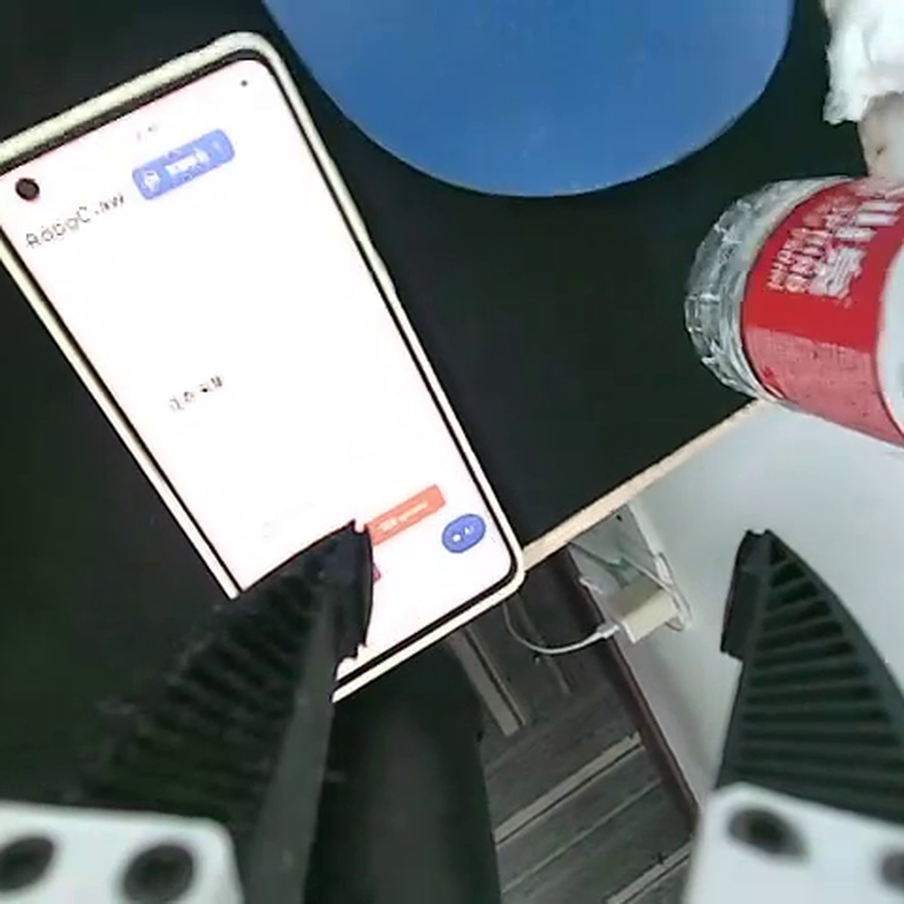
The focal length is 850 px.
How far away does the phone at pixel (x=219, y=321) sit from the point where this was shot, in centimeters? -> 21.1 centimeters
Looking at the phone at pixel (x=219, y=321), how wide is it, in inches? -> 3.1 inches
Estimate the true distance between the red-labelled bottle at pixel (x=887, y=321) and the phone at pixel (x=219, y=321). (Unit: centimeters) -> 15.2 centimeters
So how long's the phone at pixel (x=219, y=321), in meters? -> 0.165 meters
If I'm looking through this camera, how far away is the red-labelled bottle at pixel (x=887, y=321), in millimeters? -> 179 millimeters
